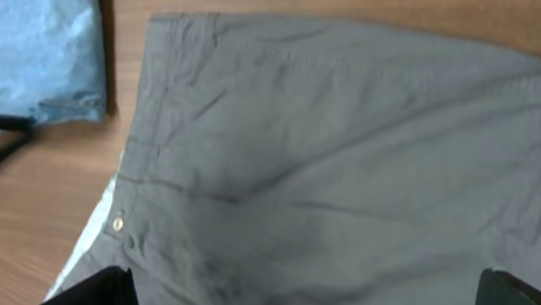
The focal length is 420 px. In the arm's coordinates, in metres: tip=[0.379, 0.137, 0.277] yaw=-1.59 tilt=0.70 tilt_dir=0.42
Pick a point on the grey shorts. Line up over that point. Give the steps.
Grey shorts: at (366, 160)
Spot straight below the gripper: (420, 237)
Gap right in the picture ~ -0.045 m
Gap up in the picture ~ 0.068 m
Picture right, in the arm's axes = (cos(yaw), sin(yaw)) = (cos(-1.59), sin(-1.59)) = (-0.019, -1.000)
Picture up, in the arm's axes = (-sin(yaw), cos(yaw)) = (1.000, -0.019)
Move = gap right * picture right + gap up * picture up = -0.045 * (-0.019, -1.000) + 0.068 * (1.000, -0.019) = (0.069, 0.044) m
New position = tip + move = (0.379, 0.137) + (0.069, 0.044) = (0.448, 0.181) m
Distance to move = sqrt(0.069**2 + 0.044**2) = 0.082 m
Lined up already (within 0.02 m)? 0.082 >= 0.02, so no
